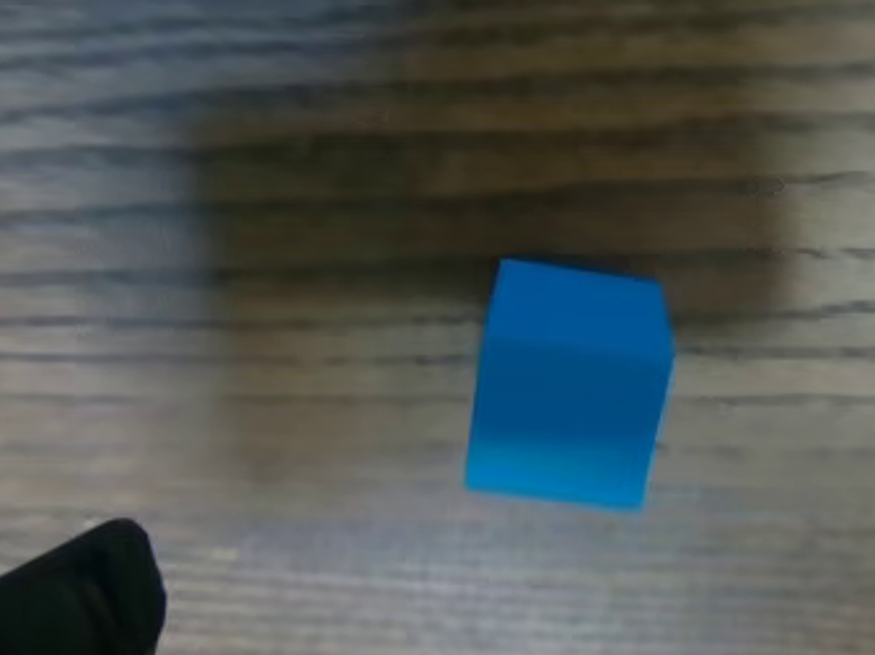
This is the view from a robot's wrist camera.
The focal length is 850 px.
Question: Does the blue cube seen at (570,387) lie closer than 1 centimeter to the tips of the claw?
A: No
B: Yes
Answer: A: No

